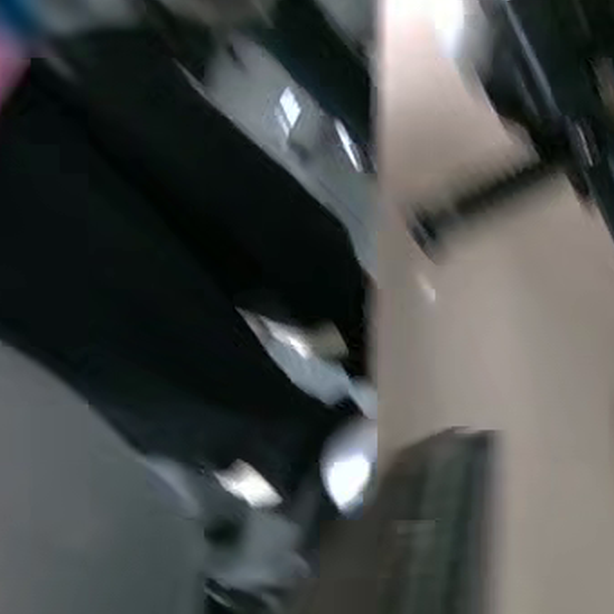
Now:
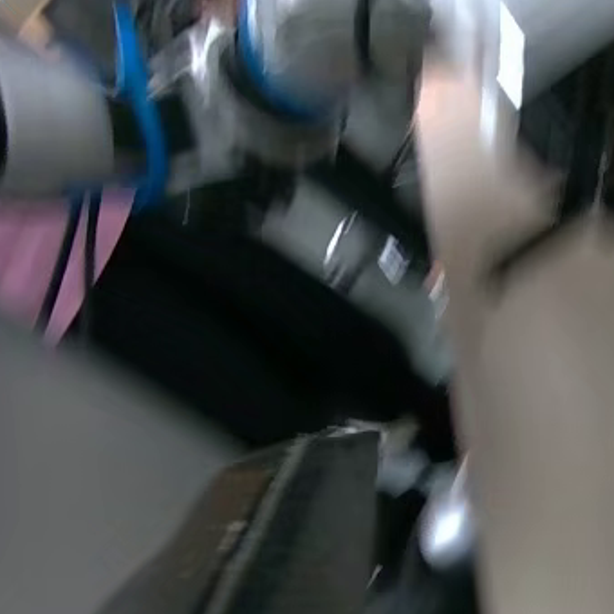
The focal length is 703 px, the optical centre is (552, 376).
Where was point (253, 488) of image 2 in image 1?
on the gripper
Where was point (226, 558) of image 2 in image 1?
on the gripper
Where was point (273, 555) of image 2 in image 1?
on the gripper
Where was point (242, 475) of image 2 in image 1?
on the gripper
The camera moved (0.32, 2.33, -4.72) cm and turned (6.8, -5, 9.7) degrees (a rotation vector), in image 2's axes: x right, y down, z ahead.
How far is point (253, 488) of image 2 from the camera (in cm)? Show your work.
Same point in image 1: it moves with the camera, so can't triangulate
Depth ≈ 7.1 cm
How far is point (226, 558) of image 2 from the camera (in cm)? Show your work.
Same point in image 1: it moves with the camera, so can't triangulate
Depth ≈ 6.0 cm
